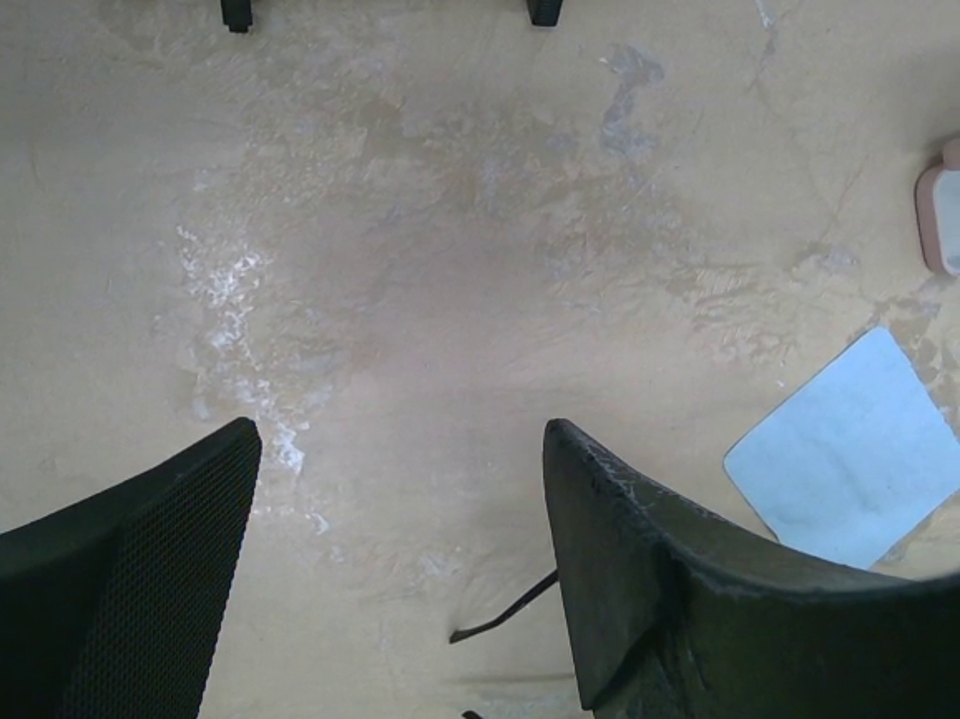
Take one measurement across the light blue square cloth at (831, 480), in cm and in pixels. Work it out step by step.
Actual size ≈ 13.4 cm
Endpoints: (773, 530), (928, 398)
Size in the image = sqrt((928 - 773)^2 + (530 - 398)^2) = 204 px
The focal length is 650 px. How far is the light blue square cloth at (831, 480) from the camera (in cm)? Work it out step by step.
Depth = focal length * actual size / size in the image = 650 * 13.4 / 204 = 42.7 cm
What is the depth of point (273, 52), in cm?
32.1
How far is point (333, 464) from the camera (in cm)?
36.2
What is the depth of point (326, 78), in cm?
32.7
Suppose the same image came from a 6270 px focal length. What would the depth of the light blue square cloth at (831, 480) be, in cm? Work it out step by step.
Depth = focal length * actual size / size in the image = 6270 * 13.4 / 204 = 411.9 cm
